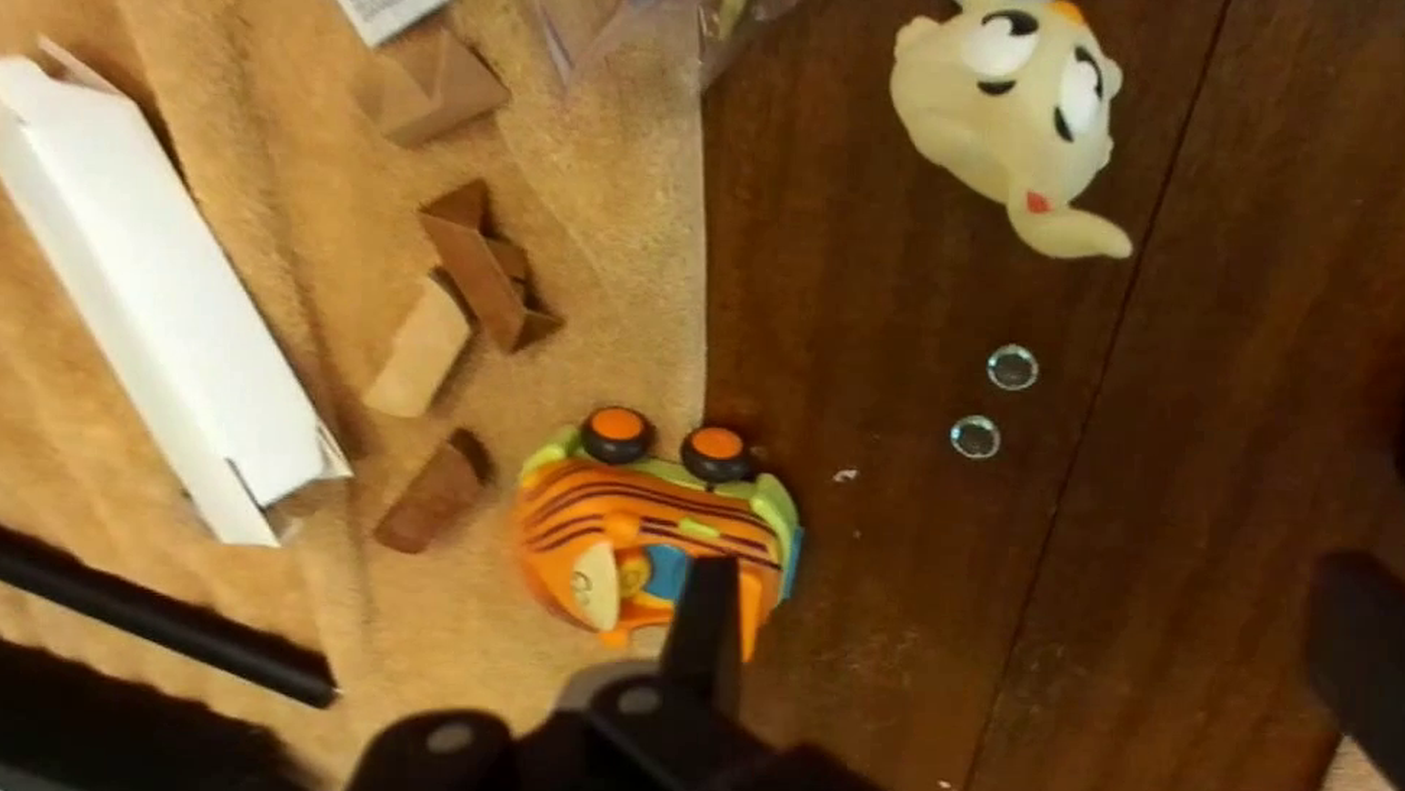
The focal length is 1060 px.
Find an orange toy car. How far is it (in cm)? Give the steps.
Location: (628, 512)
Edges: (517, 505), (795, 564)
Size in pixels = √((795 - 517)² + (564 - 505)²) = 284 px
Real size ≈ 11.8 cm
Depth = focal length · real size / size in pixels = 1060 · 11.8 / 284 = 44.0 cm
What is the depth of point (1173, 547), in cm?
43.7
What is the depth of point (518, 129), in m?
0.37
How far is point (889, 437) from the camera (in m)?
0.43
